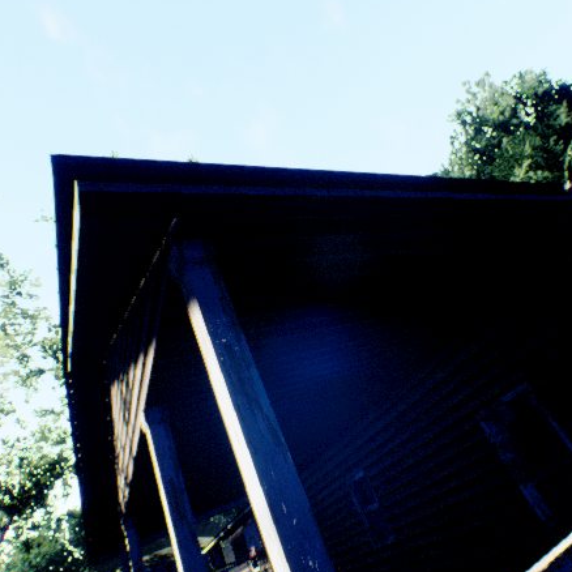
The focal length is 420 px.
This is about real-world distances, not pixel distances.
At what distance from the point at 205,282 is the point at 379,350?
3988 millimetres

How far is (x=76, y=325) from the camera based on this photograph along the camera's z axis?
4216mm

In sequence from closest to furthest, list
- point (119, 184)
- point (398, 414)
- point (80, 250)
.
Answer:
point (119, 184), point (80, 250), point (398, 414)

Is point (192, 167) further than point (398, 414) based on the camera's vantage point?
No

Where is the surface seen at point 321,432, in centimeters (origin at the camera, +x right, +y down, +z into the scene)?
(81, 321, 899)

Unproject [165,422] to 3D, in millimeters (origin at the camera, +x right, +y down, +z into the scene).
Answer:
(-1227, 1417, 4435)

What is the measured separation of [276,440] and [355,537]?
396 inches

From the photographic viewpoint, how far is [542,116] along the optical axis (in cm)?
3464

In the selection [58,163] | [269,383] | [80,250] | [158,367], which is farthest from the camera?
[269,383]

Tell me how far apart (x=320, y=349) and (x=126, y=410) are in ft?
9.20

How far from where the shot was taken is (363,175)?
273cm

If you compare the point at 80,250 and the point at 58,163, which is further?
the point at 80,250

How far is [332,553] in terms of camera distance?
37.2 ft

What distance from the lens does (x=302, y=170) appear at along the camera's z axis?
251 centimetres

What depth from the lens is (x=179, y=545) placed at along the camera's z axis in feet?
12.4

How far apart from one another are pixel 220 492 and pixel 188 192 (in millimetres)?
9319

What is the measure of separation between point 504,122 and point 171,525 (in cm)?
3917

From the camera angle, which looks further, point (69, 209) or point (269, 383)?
point (269, 383)

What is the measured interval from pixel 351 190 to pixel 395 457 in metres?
7.50

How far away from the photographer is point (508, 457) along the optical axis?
6.26 metres

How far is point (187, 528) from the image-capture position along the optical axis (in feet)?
12.8

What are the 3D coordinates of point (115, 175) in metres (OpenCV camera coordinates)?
(-0.79, -0.51, 2.07)

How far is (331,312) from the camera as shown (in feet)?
14.1
